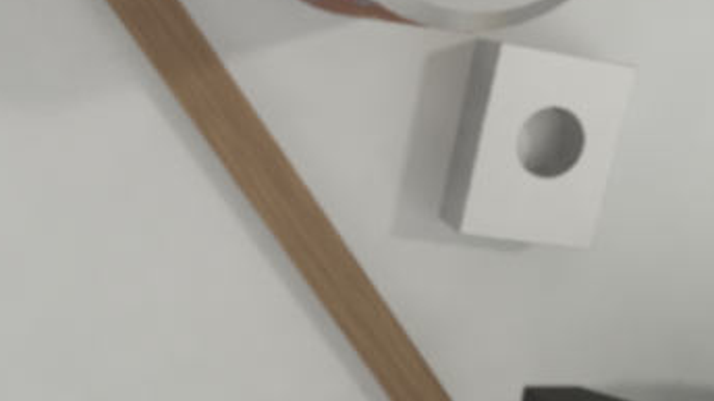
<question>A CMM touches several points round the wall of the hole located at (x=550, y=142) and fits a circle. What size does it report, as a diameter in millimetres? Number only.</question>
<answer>24</answer>
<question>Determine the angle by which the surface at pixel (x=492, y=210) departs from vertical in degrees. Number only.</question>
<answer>90</answer>
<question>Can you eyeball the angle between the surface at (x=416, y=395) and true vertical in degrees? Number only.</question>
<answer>90</answer>
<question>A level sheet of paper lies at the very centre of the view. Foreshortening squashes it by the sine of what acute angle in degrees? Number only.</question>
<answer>71</answer>
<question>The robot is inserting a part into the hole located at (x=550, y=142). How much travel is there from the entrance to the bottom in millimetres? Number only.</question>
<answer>15</answer>
